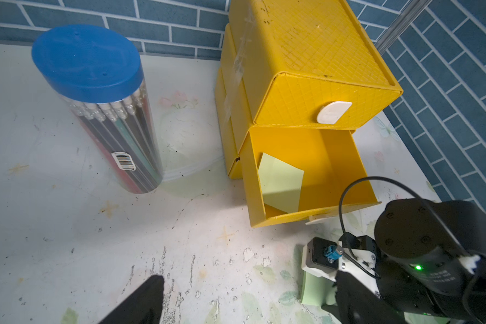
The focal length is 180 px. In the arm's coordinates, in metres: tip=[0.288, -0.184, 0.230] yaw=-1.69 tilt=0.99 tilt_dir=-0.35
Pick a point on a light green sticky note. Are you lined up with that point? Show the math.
Light green sticky note: at (279, 183)
Going straight down, the gripper lands at: (202, 275)
Error right in the picture ≈ 0.097 m
Error up in the picture ≈ 0.120 m
Picture right, in the arm's axes = (cos(yaw), sin(yaw)) = (cos(-1.69), sin(-1.69)) = (-0.119, -0.993)
Picture up, in the arm's axes = (-sin(yaw), cos(yaw)) = (0.993, -0.119)
Move = error right * picture right + error up * picture up = 0.097 * (-0.119, -0.993) + 0.120 * (0.993, -0.119) = (0.108, -0.111) m
Target = tip + move = (0.288, -0.184) + (0.108, -0.111) = (0.396, -0.295) m
Distance to move = sqrt(0.108^2 + (-0.111)^2) = 0.155 m
Lined up (within 0.02 m)? 0.155 >= 0.02, so no
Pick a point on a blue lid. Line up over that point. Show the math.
Blue lid: at (97, 71)
Going straight down, the gripper lands at: (202, 275)
Error right in the picture ≈ -0.115 m
Error up in the picture ≈ 0.128 m
Picture right, in the arm's axes = (cos(yaw), sin(yaw)) = (cos(-1.69), sin(-1.69)) = (-0.119, -0.993)
Picture up, in the arm's axes = (-sin(yaw), cos(yaw)) = (0.993, -0.119)
Move = error right * picture right + error up * picture up = -0.115 * (-0.119, -0.993) + 0.128 * (0.993, -0.119) = (0.141, 0.099) m
Target = tip + move = (0.288, -0.184) + (0.141, 0.099) = (0.429, -0.085) m
Distance to move = sqrt(0.141^2 + 0.099^2) = 0.172 m
Lined up before moving (within 0.02 m)? 0.172 >= 0.02, so no
